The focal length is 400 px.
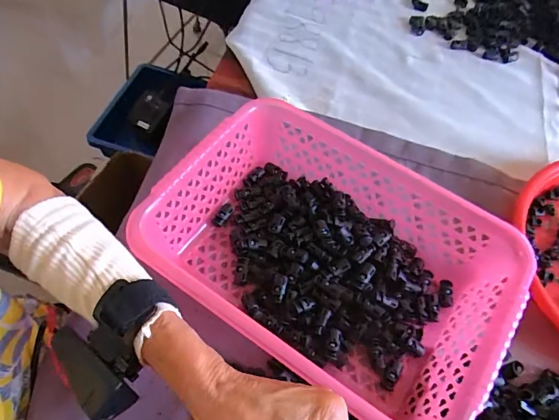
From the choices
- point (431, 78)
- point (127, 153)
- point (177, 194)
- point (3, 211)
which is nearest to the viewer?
point (3, 211)

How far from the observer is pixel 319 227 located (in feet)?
1.299

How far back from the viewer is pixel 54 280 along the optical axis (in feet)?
0.902

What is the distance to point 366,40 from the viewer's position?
627 mm

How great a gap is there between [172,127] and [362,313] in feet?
1.064

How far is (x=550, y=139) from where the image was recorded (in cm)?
54.0

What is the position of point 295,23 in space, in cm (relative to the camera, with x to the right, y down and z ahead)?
(2.3, -27.4, 62.7)

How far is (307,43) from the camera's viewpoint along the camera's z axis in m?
0.604

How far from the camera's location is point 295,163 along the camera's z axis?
1.498 feet

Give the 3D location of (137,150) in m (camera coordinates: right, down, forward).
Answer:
(-0.275, -0.112, 0.780)

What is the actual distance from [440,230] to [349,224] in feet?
0.290

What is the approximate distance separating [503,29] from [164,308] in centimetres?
64.4

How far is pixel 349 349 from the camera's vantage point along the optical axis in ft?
1.200

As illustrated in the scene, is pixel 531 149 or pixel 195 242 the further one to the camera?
pixel 531 149

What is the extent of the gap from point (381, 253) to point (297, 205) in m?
0.097

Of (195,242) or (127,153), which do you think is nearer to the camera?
(195,242)

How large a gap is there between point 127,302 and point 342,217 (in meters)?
0.236

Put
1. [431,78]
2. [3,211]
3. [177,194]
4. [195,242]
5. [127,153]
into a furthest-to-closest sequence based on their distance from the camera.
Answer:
[127,153]
[431,78]
[195,242]
[177,194]
[3,211]

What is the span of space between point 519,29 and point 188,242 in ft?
1.922

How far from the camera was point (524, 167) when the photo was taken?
20.24 inches

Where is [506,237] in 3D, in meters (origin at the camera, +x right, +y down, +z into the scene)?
(0.202, 0.026, 0.371)

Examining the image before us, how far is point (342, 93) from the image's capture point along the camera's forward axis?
1.839 ft
